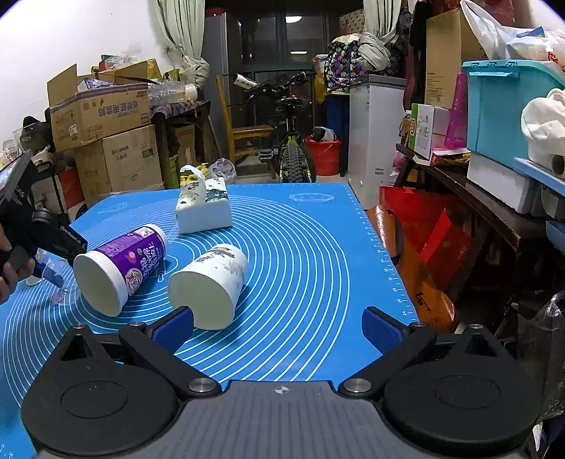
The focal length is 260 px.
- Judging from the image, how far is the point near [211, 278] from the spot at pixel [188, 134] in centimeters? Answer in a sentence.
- It's about 175.4 cm.
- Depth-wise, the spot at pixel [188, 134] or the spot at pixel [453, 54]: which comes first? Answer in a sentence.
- The spot at pixel [453, 54] is the nearer one.
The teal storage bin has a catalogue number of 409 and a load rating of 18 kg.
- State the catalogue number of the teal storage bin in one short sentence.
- The teal storage bin's catalogue number is 409.
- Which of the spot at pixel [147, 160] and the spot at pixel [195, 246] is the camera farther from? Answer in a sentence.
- The spot at pixel [147, 160] is more distant.
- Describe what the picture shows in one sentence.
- A black gripper reaches over a blue tabletop with a few white and purple items on it, in a cluttered room with cardboard boxes, storage bins and a bicycle.
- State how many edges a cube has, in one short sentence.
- A cube has twelve edges.
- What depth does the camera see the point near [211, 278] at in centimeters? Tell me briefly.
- Close to 22.1 cm.
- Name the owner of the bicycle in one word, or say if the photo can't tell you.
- Unknown
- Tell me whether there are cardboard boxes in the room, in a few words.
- Yes, there are.
